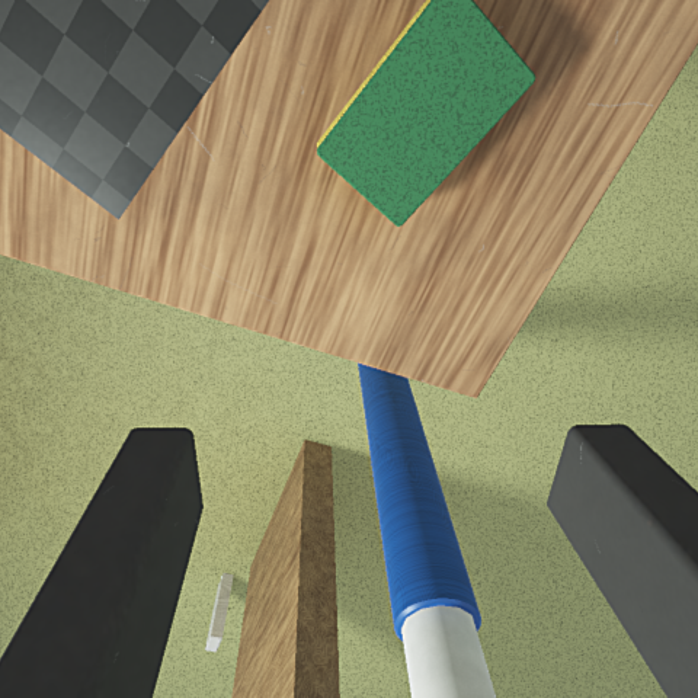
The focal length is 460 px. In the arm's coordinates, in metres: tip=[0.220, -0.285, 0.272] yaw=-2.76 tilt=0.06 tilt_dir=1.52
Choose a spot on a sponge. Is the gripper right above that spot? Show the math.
Sponge: pixel (425, 106)
Going straight down, the gripper lands at: (336, 197)
Error right in the picture ≈ 0.042 m
Error up in the picture ≈ 0.051 m
Picture right, in the arm's axes = (cos(yaw), sin(yaw)) = (cos(-2.76), sin(-2.76)) = (-0.928, -0.372)
Picture up, in the arm's axes = (-sin(yaw), cos(yaw)) = (0.372, -0.928)
Move = error right · picture right + error up · picture up = 0.042 · (-0.928, -0.372) + 0.051 · (0.372, -0.928) = (-0.020, -0.063) m
New position = tip + move = (0.220, -0.285) + (-0.020, -0.063) = (0.200, -0.348) m
Length of the move = √((-0.020)² + (-0.063)²) = 0.066 m
Lined up (within 0.02 m)? 0.066 ≥ 0.02, so no
